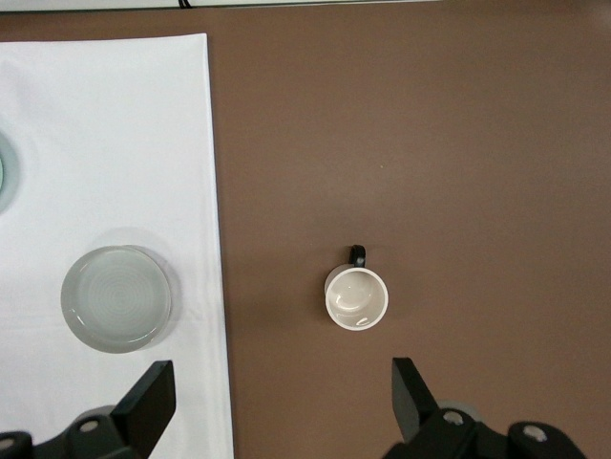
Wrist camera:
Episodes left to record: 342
- Kindly provide the distance between the gray plate located at (115,297) and the white mug located at (358,297). Measure in inches. Answer in a sentence.
- That's roughly 16.4 in.
- In terms of distance from the camera, by what margin does the spot at pixel (329,300) exceed the spot at pixel (429,401) (inches)? Tell me briefly.
- 18.9 in.
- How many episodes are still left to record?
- 342 episodes
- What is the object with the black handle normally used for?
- drinking hot drinks
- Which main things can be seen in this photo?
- mug, plate, white cloth, black gripper parts
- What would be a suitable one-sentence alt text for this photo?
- A white mug sits on a brown surface beside a gray plate on a white cloth, with black gripper parts along the bottom edge.
- How far is the gray plate located at (115,297) from where the picture was taken (inches)? Tell me briefly.
- Maybe 24.8 in.
